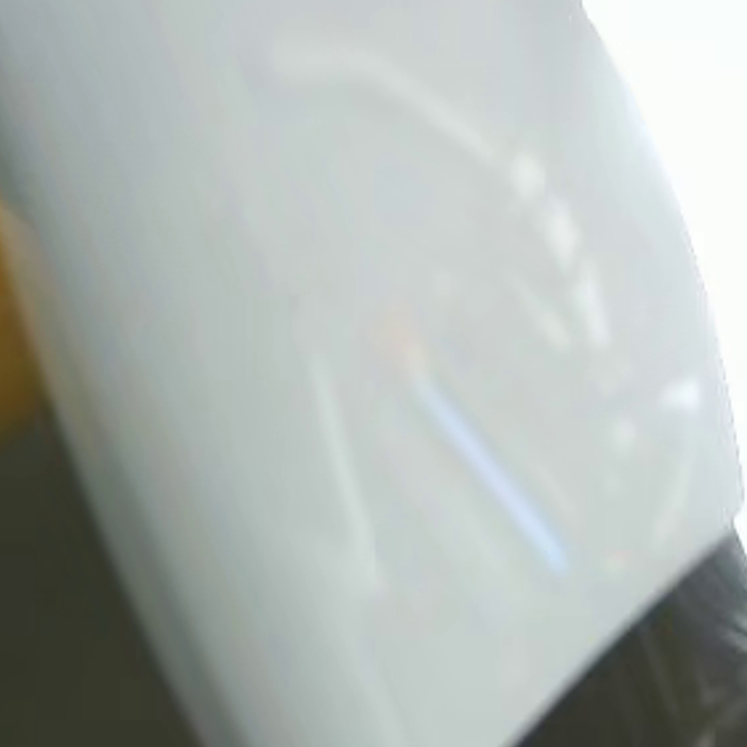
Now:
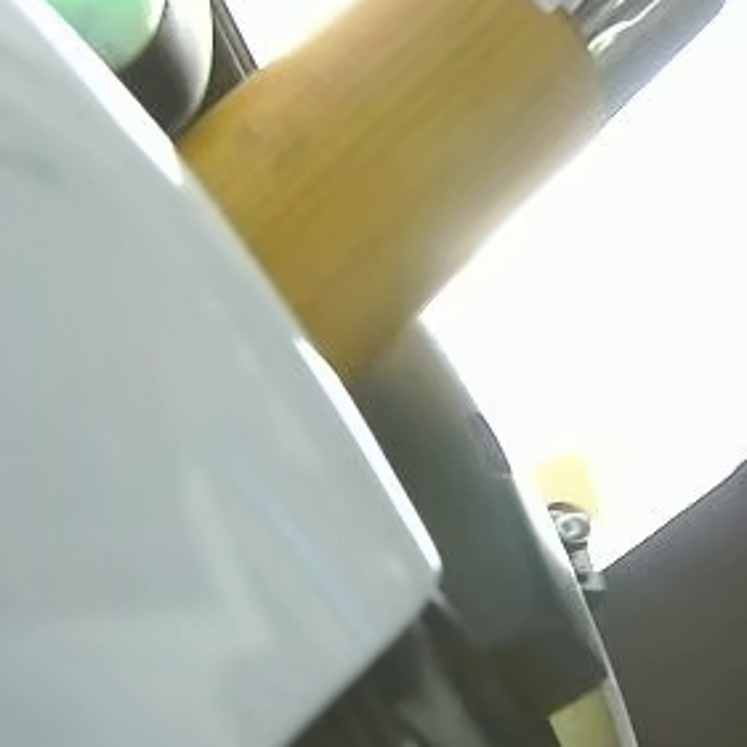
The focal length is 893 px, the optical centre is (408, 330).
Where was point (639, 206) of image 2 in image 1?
out of view
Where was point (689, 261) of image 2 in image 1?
out of view
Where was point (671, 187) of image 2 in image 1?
out of view
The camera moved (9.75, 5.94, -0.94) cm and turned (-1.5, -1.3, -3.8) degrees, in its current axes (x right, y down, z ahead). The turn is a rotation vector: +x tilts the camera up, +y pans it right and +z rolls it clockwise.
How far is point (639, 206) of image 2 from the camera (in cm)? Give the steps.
In image 1: out of view, so can't triangulate
Estimated depth: about 50.6 cm
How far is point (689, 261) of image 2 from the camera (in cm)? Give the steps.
In image 1: out of view, so can't triangulate
Estimated depth: about 55.1 cm
